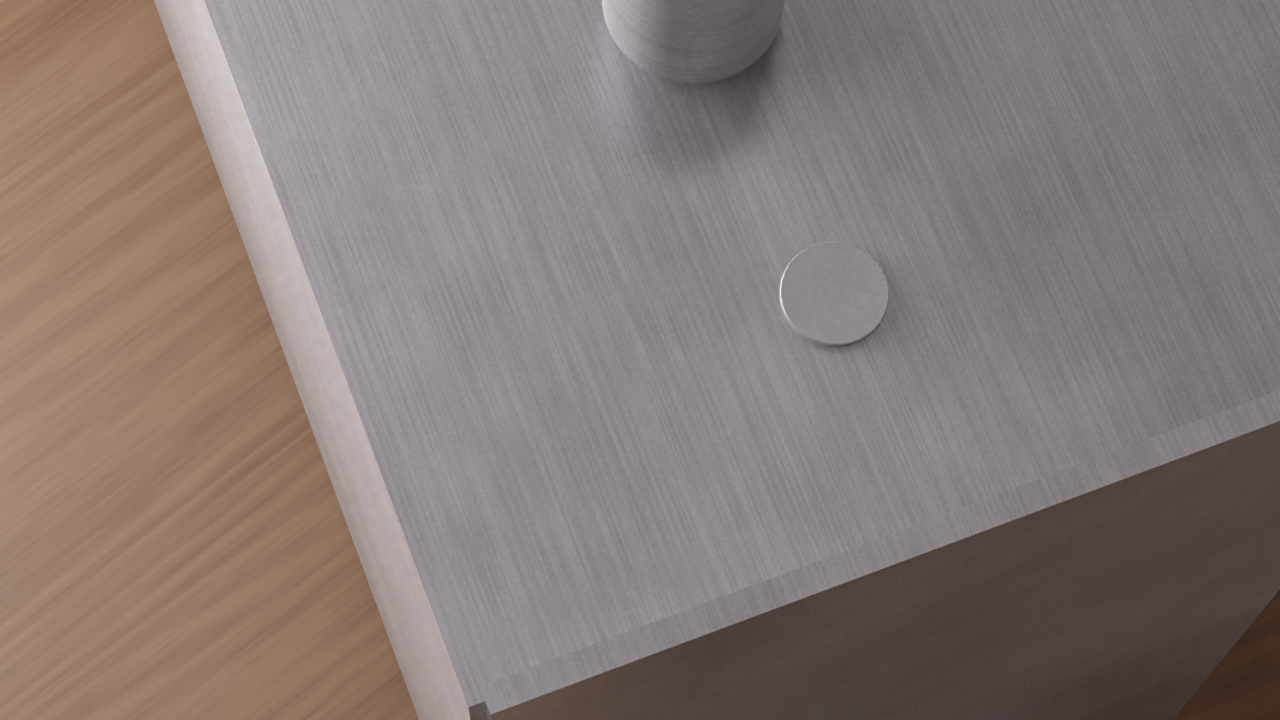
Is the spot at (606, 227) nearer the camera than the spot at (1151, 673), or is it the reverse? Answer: spot at (606, 227)
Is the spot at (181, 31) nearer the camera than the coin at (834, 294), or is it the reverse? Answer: coin at (834, 294)
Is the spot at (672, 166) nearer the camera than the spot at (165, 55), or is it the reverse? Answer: spot at (672, 166)
